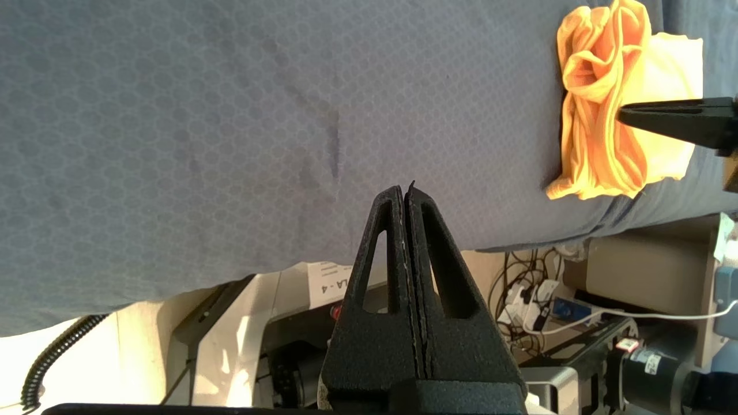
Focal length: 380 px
Query: what's the gap in depth from the surface at column 569, row 198 to the surface at column 676, row 192
Result: 19.4 cm.
Query: From the camera, how far is the surface at column 224, row 41?
Result: 16.4 cm.
Query: Estimate the camera's range to the surface at column 538, row 29.
Result: 30.6 cm.
Query: Tell me how far into the scene the surface at column 155, row 312 sits, measured from the camera.
Result: 67.8 cm.
Query: Which is farther away in this picture, the surface at column 566, row 325 or the surface at column 63, row 58?
Result: The surface at column 566, row 325.
Query: Estimate the true distance between the surface at column 676, row 192 and the surface at column 224, row 41.
Result: 70.8 cm.
